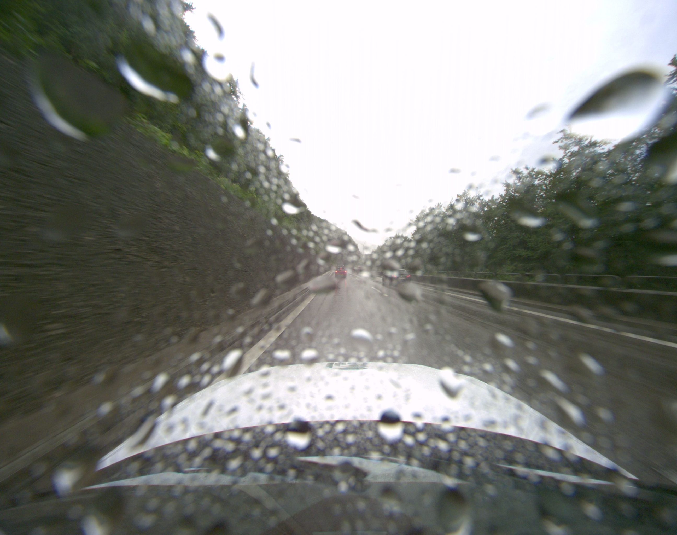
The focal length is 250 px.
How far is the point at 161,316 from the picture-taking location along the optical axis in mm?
4490

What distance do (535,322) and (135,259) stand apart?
9.11m

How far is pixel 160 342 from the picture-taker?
14.0 feet

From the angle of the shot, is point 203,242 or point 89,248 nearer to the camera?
point 89,248

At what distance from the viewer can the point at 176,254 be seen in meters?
5.35

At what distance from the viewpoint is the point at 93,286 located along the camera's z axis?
3451 millimetres

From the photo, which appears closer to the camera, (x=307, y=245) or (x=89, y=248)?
(x=89, y=248)

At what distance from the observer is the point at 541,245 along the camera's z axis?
2559 cm

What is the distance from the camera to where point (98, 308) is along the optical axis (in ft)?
11.2

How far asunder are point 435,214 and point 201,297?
6022cm

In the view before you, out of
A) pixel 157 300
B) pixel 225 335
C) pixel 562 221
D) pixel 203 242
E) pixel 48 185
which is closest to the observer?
pixel 48 185

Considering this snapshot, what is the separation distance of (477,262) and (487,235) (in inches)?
180

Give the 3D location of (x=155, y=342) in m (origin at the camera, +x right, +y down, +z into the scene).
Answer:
(-3.08, 1.24, 4.15)

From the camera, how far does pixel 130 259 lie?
4.09 meters

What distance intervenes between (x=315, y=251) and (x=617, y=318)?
154 ft

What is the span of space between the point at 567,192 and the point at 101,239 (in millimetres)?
28962

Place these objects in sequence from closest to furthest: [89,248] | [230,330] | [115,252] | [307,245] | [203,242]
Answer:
[89,248] → [115,252] → [230,330] → [203,242] → [307,245]

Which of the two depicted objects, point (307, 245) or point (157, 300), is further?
point (307, 245)

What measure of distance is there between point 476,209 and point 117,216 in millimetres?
49604

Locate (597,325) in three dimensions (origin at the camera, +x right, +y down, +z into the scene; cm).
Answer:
(652, 149, 648)

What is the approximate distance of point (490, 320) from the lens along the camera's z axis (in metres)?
7.00

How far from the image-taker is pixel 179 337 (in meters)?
4.71

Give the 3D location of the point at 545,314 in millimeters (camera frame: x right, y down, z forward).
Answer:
(6348, 1502, 7953)
